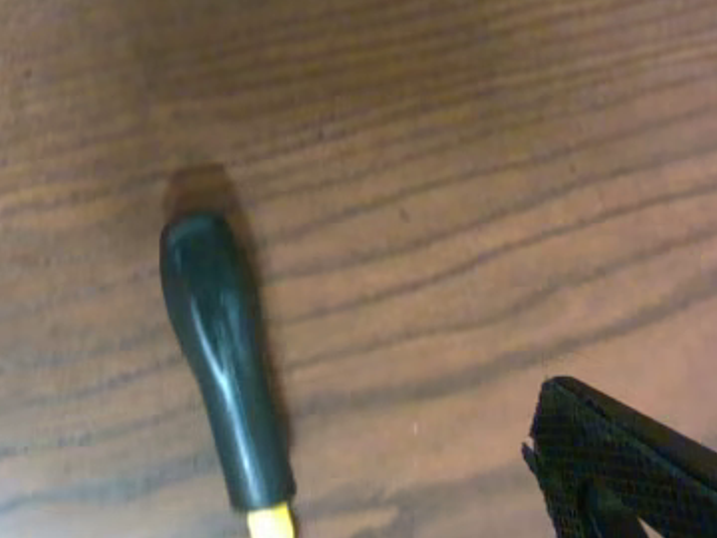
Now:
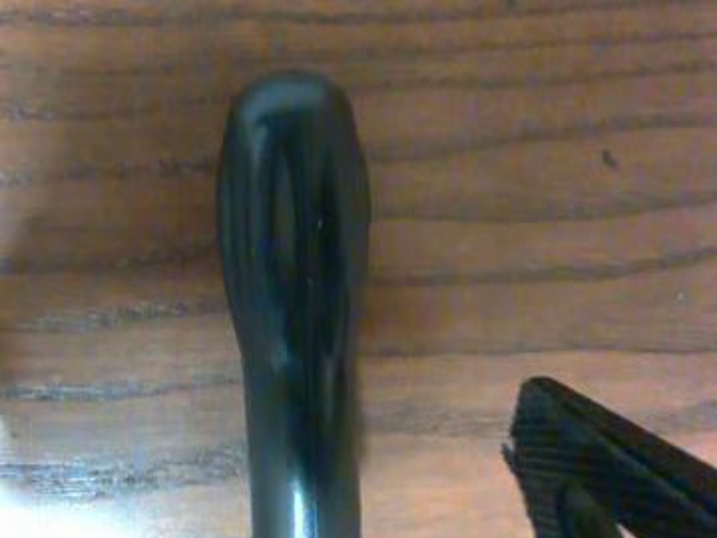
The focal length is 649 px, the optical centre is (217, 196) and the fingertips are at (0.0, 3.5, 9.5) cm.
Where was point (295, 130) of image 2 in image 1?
[197, 245]
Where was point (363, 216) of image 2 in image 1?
[250, 289]
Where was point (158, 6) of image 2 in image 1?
[105, 184]
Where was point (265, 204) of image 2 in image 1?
[190, 292]
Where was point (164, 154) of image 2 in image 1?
[126, 271]
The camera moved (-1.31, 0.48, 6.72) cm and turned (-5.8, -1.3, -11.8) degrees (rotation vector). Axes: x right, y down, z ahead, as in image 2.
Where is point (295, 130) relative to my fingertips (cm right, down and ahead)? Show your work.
Match in image 1: (197, 245)
Lens distortion: small
With the camera's turn undone = (197, 245) rotated by (5.8, 1.3, 11.8) degrees = (209, 176)
Disparity in x = 209 - 295 = -86 px
Pixels from centre = 209 - 217 = -8 px
Depth = (focal length * move right - pixels from centre * move ahead) / disparity = (649 * (-1.31) - (-8) * 6.72) / (-86) = (-850.19 - (-53.76)) / (-86) = -796.43 / (-86) = 9.3 cm
Right of the camera = (x - centre x) * depth / focal length = (295 - 217) * 9.3 / 649 = 1.1 cm
Down from the camera = (y - centre y) * depth / focal length = (130 - 196) * 9.3 / 649 = -0.9 cm
From the fingertips = (right, down, depth) - fingertips = (1.1, -0.9, 9.3) - (0.0, 3.5, 9.5) = (1.1, -4.4, -0.2) cm
Would closing now pinch that exact spot? no
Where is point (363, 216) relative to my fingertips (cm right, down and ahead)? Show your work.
Match in image 1: (250, 289)
Lens distortion: small
With the camera's turn undone = (250, 289) rotated by (5.8, 1.3, 11.8) degrees = (251, 229)
Disparity in x = 251 - 363 = -112 px
Pixels from centre = 251 - 217 = 34 px
Depth = (focal length * move right - pixels from centre * move ahead) / disparity = (649 * (-1.31) - 34 * 6.72) / (-112) = (-850.19 - 228.48) / (-112) = -1078.67 / (-112) = 9.6 cm
Right of the camera = (x - centre x) * depth / focal length = (363 - 217) * 9.6 / 649 = 2.2 cm
Down from the camera = (y - centre y) * depth / focal length = (216 - 196) * 9.6 / 649 = 0.3 cm
From the fingertips = (right, down, depth) - fingertips = (2.2, 0.3, 9.6) - (0.0, 3.5, 9.5) = (2.2, -3.2, 0.1) cm
Would closing now pinch that exact spot? no
